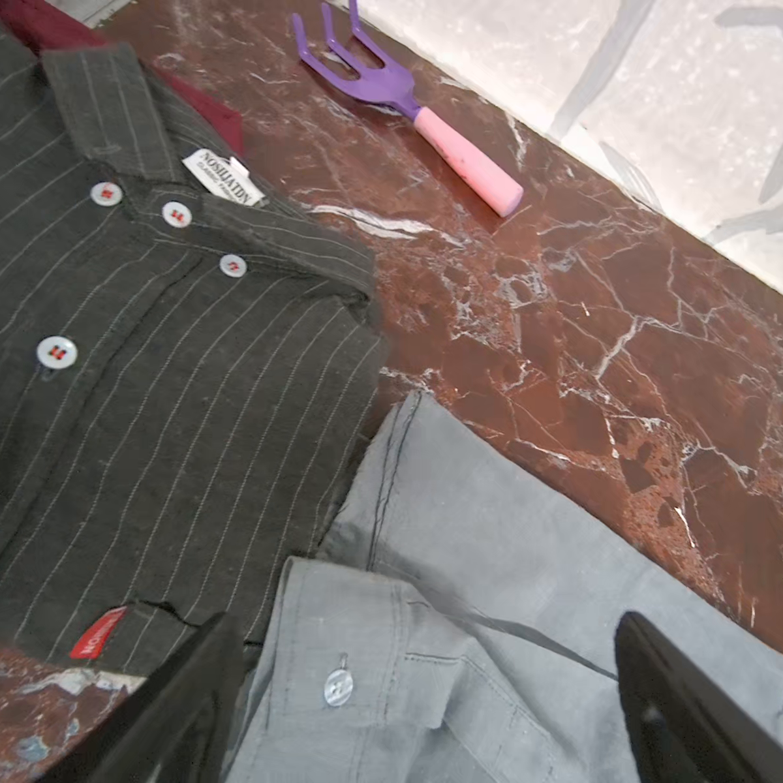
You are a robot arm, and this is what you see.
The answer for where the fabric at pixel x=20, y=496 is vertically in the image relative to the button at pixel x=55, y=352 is down.
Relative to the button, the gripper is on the right.
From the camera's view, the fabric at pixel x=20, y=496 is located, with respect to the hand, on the left.
